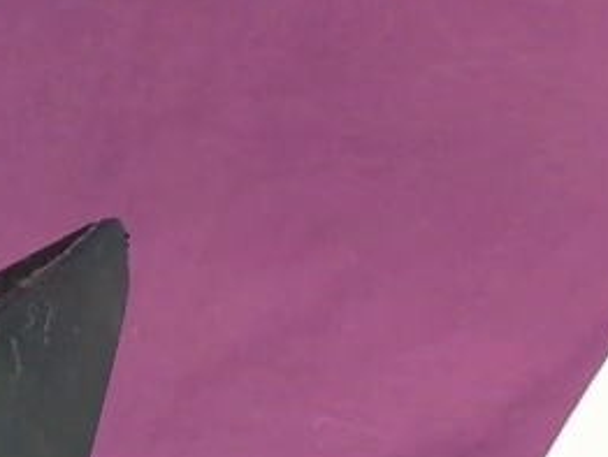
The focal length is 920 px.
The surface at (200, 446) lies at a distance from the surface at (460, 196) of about 5.0 inches.
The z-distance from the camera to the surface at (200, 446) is 12.9 inches.
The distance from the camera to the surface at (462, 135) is 10.7 inches.
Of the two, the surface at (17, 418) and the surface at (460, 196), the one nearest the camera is the surface at (17, 418).
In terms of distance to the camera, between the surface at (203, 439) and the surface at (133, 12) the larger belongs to the surface at (203, 439).
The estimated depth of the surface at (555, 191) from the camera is 11.1 inches.
